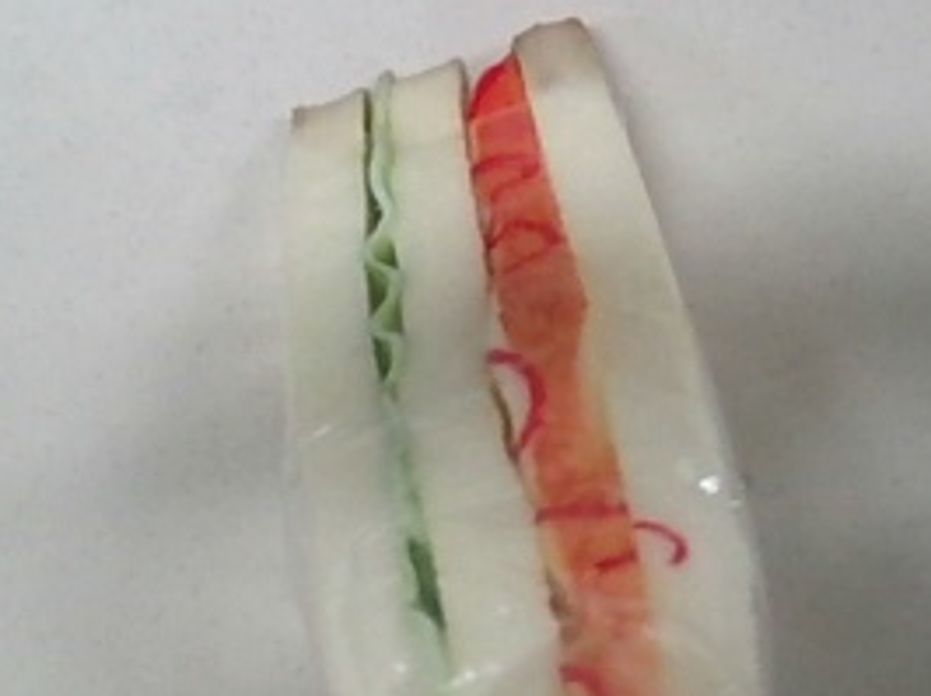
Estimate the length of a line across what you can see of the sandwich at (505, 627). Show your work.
Actual size ≈ 4.4 cm
Opposite edges: (328, 669), (757, 569)
Apparent size = √((757 - 328)² + (669 - 569)²) = 441 px
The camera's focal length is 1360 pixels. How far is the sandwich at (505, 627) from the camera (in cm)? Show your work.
Depth = focal length × actual size / apparent size = 1360 × 4.4 / 441 = 13.6 cm
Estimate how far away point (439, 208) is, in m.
0.169
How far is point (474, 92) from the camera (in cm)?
19.1
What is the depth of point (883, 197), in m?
0.211
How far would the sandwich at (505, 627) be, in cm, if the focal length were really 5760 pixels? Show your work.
Depth = focal length × actual size / apparent size = 5760 × 4.4 / 441 = 57.5 cm
